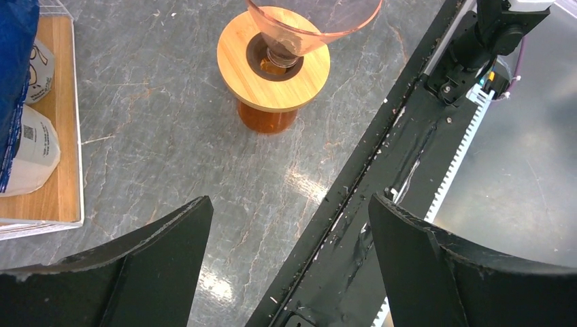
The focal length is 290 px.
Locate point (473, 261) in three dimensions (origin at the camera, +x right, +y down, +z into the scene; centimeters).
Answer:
(4.3, 2.3, 6.9)

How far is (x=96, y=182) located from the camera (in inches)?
15.13

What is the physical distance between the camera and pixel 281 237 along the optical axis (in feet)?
1.34

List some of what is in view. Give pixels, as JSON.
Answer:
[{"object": "dripper", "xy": [314, 16]}, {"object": "ring", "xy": [272, 71]}, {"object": "beaker", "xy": [267, 118]}]

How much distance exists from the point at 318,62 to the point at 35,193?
0.38 meters

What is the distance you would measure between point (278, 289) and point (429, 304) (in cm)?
34.2

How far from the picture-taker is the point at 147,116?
0.41 m

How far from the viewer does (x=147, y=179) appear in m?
0.40

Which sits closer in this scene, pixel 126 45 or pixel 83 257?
pixel 83 257

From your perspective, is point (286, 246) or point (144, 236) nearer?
point (144, 236)

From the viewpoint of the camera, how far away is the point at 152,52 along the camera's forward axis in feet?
1.43

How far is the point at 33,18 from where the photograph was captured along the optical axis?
0.852ft

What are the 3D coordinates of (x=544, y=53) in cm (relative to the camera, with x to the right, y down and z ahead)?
(48.8, -21.5, 56.4)

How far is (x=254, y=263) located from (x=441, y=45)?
0.49 meters

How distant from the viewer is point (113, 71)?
1.378 feet

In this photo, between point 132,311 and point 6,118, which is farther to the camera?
point 6,118

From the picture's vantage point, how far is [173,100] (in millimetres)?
425

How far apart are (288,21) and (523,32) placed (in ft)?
1.10
